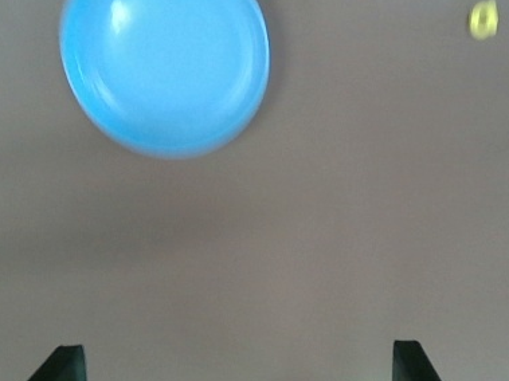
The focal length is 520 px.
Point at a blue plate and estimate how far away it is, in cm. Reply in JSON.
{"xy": [161, 31], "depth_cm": 50.1}
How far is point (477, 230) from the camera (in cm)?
57.4
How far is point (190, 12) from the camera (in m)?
0.495
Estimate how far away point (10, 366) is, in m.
0.632
